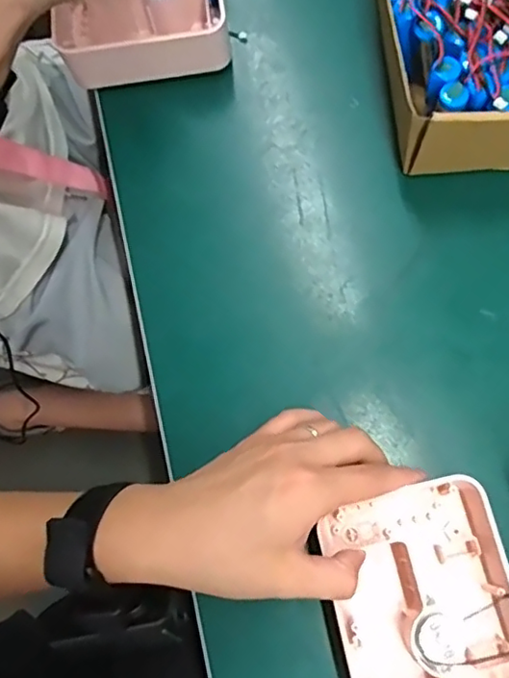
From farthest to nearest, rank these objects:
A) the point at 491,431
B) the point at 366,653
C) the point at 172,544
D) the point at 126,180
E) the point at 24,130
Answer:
the point at 24,130, the point at 126,180, the point at 491,431, the point at 366,653, the point at 172,544

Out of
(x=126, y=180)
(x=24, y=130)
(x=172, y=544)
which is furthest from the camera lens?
(x=24, y=130)

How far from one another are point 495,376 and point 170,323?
23.9cm

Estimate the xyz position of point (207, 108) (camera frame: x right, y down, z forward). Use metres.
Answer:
(-0.036, -0.179, 0.468)

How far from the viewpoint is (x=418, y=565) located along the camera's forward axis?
0.339 m

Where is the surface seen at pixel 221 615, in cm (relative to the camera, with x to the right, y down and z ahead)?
(-2.0, 17.5, 35.8)

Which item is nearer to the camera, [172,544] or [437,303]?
[172,544]

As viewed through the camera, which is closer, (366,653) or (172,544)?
(172,544)

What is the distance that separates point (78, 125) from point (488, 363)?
1.771 feet

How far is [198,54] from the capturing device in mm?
449

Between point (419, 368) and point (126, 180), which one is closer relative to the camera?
point (419, 368)

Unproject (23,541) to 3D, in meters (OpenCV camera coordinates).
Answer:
(-0.128, 0.114, 0.325)

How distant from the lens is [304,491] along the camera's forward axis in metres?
0.295

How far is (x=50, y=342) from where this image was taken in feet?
2.052

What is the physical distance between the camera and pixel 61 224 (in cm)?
60.0

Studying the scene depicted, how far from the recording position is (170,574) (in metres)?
0.291

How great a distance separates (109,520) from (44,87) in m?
0.537

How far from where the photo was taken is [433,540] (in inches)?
13.63

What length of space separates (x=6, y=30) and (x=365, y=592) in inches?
16.15

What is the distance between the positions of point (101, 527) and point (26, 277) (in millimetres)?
363

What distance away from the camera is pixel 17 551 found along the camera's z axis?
327 millimetres

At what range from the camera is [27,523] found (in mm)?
324

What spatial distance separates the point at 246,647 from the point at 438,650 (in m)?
0.121
